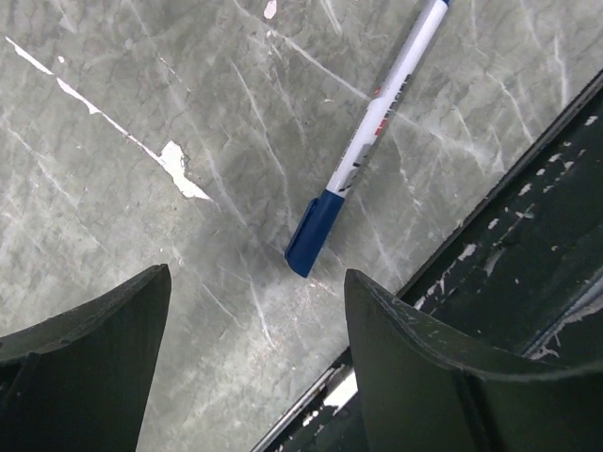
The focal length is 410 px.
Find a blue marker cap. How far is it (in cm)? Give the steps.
Pixel: (322, 211)
Opposite edges: (293, 269), (331, 193)
Size in the image = √((331 - 293)² + (269 - 193)²) = 85 px
Physical size ≈ 4.0 cm
Distance from the camera = focal length · physical size / size in the image = 410 · 4.0 / 85 = 19.3 cm
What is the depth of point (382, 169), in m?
0.19
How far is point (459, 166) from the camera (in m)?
0.19
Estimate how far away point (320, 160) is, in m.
0.19
